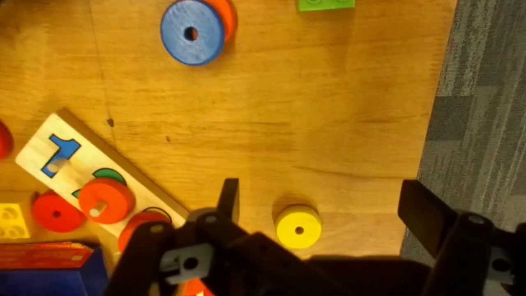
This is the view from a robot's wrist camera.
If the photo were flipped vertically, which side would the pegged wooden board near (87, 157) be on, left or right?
left
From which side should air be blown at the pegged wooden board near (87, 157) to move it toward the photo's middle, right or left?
left
